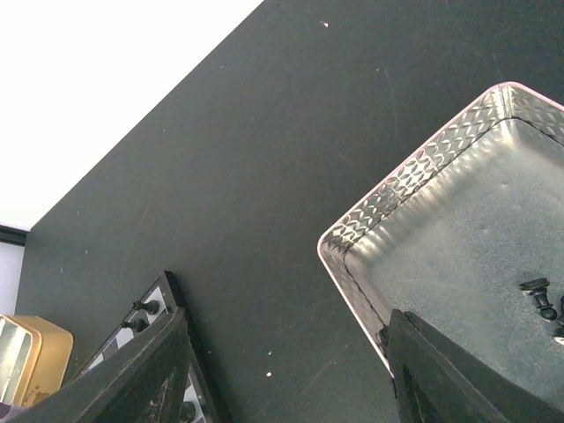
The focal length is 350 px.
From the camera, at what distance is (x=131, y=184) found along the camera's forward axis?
1.858 feet

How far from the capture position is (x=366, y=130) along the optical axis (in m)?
0.324

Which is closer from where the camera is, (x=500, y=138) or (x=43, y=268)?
(x=500, y=138)

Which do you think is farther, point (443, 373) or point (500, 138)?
point (500, 138)

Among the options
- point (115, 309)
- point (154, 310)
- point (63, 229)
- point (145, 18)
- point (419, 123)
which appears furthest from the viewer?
point (63, 229)

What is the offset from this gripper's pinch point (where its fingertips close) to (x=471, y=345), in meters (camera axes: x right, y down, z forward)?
(0.123, 0.053, 0.127)

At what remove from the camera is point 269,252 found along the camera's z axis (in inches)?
13.71

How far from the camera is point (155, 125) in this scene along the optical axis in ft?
1.904

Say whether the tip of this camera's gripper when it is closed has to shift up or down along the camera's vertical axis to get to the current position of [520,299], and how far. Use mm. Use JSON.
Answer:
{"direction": "down", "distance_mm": 21}

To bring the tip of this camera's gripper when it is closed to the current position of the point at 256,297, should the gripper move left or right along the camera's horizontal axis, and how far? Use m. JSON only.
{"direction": "left", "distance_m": 0.024}

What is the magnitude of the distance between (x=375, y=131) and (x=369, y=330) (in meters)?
0.181

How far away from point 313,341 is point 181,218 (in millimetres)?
247

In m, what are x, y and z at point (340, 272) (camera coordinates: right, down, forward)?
(0.048, 0.046, 0.264)

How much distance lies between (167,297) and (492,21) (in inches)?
16.35

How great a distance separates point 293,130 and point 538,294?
264 millimetres

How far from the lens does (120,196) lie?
22.84 inches

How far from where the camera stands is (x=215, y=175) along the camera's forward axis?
0.438 meters

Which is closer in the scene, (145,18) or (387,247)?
(387,247)

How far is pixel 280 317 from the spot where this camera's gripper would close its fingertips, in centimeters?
23.0

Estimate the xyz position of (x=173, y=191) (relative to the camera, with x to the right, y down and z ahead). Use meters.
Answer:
(-0.148, -0.030, 0.487)

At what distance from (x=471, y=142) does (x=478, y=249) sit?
0.264 feet

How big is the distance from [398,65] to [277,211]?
18.4cm

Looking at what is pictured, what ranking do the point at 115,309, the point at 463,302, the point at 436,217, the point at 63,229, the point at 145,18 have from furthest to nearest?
the point at 63,229, the point at 145,18, the point at 115,309, the point at 436,217, the point at 463,302

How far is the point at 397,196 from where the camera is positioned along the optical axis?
26.6cm

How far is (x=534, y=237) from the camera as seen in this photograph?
0.721 feet

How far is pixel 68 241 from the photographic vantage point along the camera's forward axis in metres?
0.650

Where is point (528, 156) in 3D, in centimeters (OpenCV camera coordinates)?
(17.2, -3.9, 23.5)
